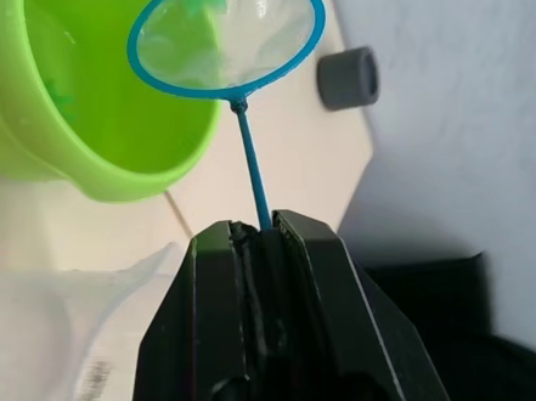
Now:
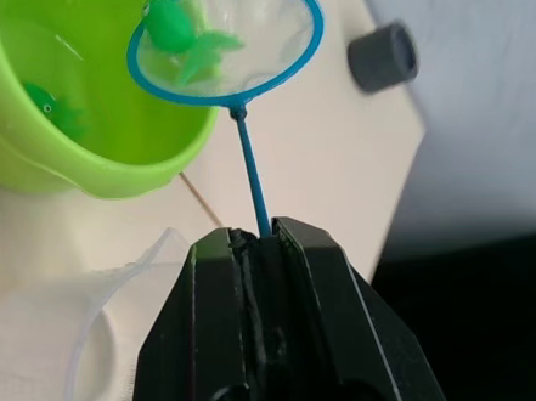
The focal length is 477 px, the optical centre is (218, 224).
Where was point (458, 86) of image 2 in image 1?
[409, 115]
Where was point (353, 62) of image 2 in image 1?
[320, 80]
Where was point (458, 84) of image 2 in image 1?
[409, 113]
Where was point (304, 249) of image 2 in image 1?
on the gripper
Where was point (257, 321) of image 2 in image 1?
on the gripper
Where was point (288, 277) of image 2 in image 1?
on the gripper
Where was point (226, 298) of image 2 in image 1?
on the gripper
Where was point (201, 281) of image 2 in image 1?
on the gripper
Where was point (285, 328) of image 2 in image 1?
on the gripper
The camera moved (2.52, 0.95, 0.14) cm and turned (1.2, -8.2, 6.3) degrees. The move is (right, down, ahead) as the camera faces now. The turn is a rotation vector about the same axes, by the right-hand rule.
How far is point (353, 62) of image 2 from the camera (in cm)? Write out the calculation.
Same point in image 1: (320, 80)
Lens distortion: small
With the camera's turn undone = (320, 80) rotated by (-1.2, 8.2, -6.3) degrees = (376, 71)
Disparity in x = 376 − 353 = 23 px
Pixels from centre = 376 − 218 = 158 px
Depth = (focal length × move right − pixels from centre × move ahead) ÷ disparity = (477 × 2.52 − 158 × 0.14) ÷ 23 = (1202.04 − 22.12) ÷ 23 = 1179.92 ÷ 23 = 51.3 cm
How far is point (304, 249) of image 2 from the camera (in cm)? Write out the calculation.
Same point in image 1: it moves with the camera, so can't triangulate
Estimated depth ≈ 7.3 cm
